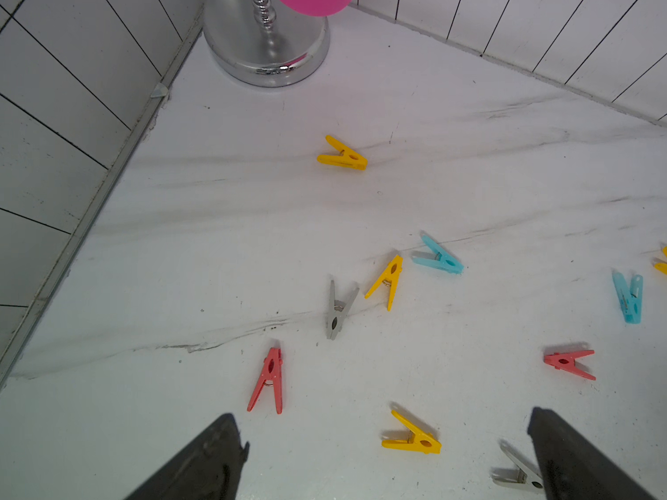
Q1. From the camera, how far is the point at [473, 46]?
A1. Around 15.9 inches.

Q2. Work out how far the point at [141, 270] is from the camera's viewpoint.
A2. The depth is 12.9 inches.

Q3. Give me the range from the camera to the point at [289, 438].
A3. The depth is 11.3 inches.

Q4. From the camera's point of view, is the point at [103, 452] more than 21 inches away? Write 1 for yes and 0 for no.
A4. 0

